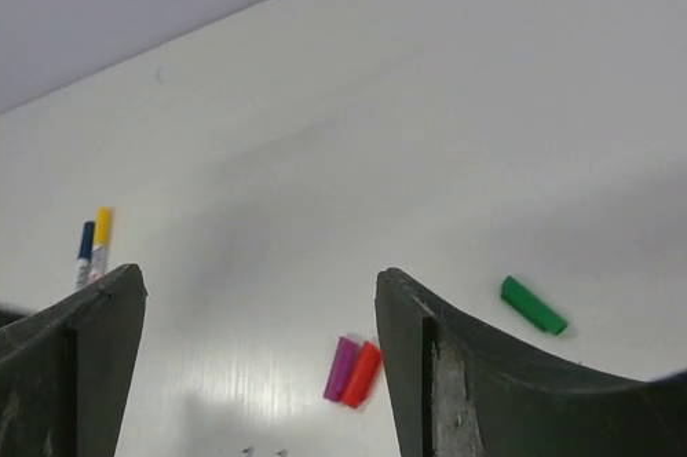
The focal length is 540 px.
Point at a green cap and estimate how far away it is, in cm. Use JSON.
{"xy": [532, 304], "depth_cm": 31.4}
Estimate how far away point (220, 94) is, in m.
0.55
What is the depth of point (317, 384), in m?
0.35
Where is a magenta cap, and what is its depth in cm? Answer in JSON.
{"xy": [342, 366], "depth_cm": 34.5}
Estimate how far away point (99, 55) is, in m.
0.67
